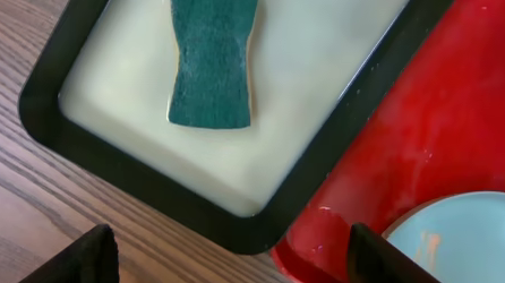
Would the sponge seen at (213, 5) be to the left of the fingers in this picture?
Yes.
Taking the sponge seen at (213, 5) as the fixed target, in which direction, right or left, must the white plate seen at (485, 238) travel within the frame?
Left.
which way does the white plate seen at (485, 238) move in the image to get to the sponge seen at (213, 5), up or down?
Up.
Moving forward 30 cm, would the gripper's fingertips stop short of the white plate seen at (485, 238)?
No.
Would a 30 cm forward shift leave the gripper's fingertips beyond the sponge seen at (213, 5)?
Yes.
